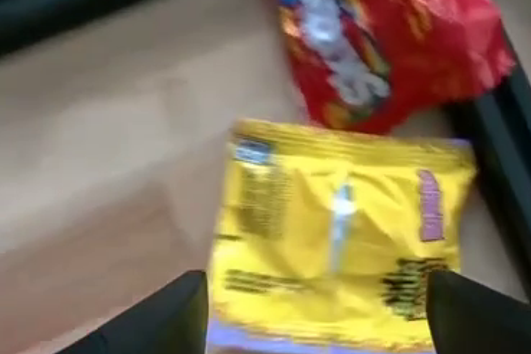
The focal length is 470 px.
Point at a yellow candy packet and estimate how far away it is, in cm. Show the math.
Location: (338, 223)
Edges: (215, 230), (459, 256)
Size in pixels = √((459 - 215)² + (256 - 230)²) = 245 px
Actual size ≈ 7.9 cm
Distance = focal length · actual size / size in pixels = 470 · 7.9 / 245 = 15.2 cm
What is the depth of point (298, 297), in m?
0.150
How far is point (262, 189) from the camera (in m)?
0.150
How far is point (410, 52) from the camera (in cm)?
13.4
